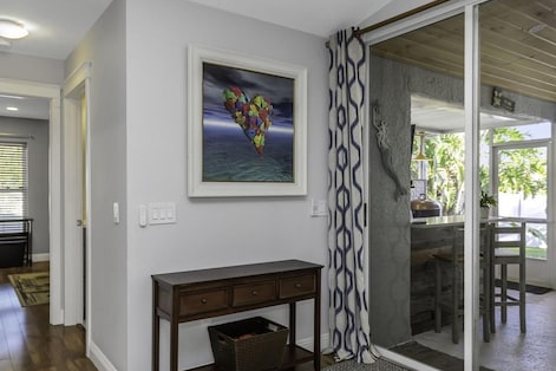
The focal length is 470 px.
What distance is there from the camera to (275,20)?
3294 millimetres

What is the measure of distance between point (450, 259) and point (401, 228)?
432 mm

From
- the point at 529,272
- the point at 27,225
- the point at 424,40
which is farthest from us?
the point at 27,225

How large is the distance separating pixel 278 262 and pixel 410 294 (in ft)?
3.06

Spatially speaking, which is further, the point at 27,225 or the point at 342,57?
the point at 27,225

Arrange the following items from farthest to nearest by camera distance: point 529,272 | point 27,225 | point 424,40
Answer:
point 27,225
point 424,40
point 529,272

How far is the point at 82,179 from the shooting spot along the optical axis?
13.8 ft

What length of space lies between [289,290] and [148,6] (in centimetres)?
193

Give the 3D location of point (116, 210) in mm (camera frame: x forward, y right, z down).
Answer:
(2853, -994, 157)

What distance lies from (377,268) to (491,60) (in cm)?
159

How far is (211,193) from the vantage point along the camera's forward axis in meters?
2.96

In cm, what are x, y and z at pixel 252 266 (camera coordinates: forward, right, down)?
(307, -17, 53)

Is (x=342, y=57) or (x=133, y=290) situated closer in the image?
(x=133, y=290)

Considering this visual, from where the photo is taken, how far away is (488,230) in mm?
2765

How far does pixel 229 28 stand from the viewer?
3115 millimetres

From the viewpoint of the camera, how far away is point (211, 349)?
2.99 meters

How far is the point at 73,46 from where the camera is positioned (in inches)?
150

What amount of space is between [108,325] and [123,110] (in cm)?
141

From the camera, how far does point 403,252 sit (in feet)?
10.7

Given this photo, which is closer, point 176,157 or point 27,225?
point 176,157

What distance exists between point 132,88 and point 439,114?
1899 millimetres

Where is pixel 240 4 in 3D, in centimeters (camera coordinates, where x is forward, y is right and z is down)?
(306, -25, -118)

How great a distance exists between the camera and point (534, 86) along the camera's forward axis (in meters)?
2.53
